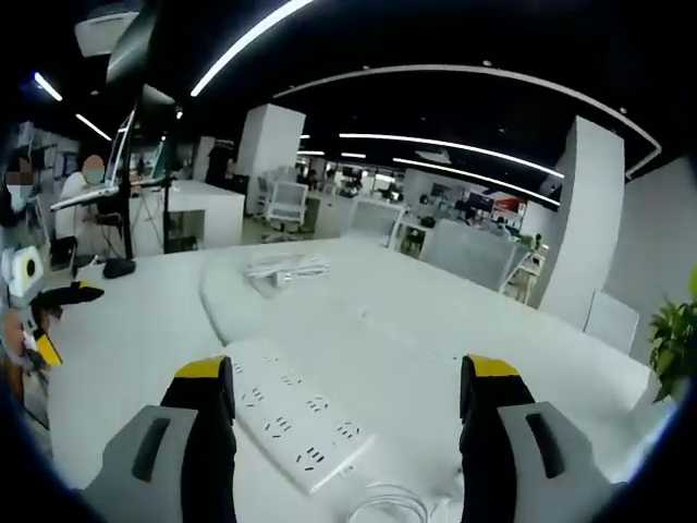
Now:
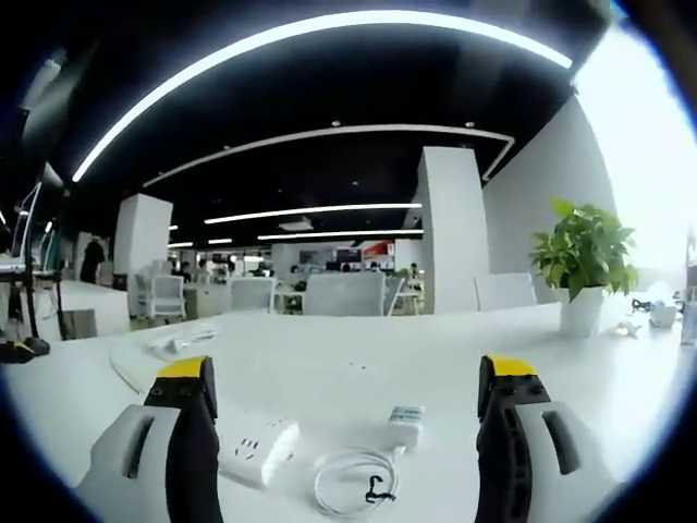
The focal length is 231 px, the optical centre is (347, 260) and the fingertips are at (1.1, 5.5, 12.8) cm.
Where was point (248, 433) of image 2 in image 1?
[319, 440]
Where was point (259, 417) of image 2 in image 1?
[338, 417]
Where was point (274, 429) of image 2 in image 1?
[348, 444]
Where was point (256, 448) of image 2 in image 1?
[319, 462]
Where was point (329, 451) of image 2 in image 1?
[387, 476]
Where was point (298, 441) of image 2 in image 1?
[366, 454]
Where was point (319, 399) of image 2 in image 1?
[408, 400]
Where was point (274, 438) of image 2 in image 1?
[343, 457]
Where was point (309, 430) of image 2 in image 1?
[382, 443]
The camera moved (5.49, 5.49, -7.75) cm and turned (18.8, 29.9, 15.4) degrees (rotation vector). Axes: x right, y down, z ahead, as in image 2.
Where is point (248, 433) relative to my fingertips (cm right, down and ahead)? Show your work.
Same point in image 1: (319, 440)
Lens distortion: too large to triangulate
Depth ≈ 15.8 cm
Right of the camera ≈ -9.3 cm
Down from the camera ≈ 16.3 cm
From the fingertips = (right, down, depth) − fingertips = (-9.3, 16.3, 15.8) − (1.1, 5.5, 12.8) = (-10.4, 10.8, 3.0) cm
Would the fingertips close on that exact spot? no
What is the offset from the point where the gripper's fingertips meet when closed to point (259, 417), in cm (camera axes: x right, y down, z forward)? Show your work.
Same point in image 1: (338, 417)
Lens distortion: noticeable, but triangulation still works here
Without the rotation = (338, 417) rotated by (-18.8, -29.9, -15.4) degrees = (257, 623)
Shift in y = 623 − 417 = 206 px
Pixels from centre = 623 − 260 = 363 px
Depth = (focal length × move down − pixels from centre × move ahead) ÷ shift = (231 × 5.49 − 363 × (-7.75)) ÷ 206 = (1268.19 − (-2813.25)) ÷ 206 = 4081.44 ÷ 206 = 19.8 cm
Right of the camera ≈ -9.7 cm
Down from the camera ≈ 17.4 cm
From the fingertips = (right, down, depth) − fingertips = (-9.7, 17.4, 19.8) − (1.1, 5.5, 12.8) = (-10.8, 11.9, 7.0) cm
Would the fingertips close on that exact spot? no
